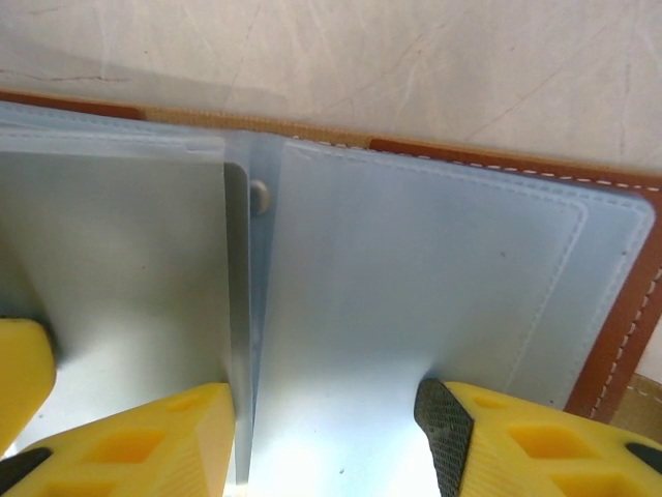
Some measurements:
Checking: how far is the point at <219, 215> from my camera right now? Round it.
Roughly 7 cm
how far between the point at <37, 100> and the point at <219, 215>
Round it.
Roughly 5 cm
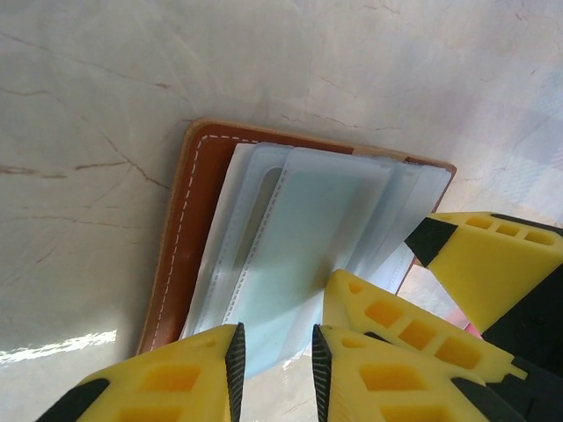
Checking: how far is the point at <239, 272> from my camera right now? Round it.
Roughly 10 cm
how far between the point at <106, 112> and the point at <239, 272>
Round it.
Roughly 5 cm
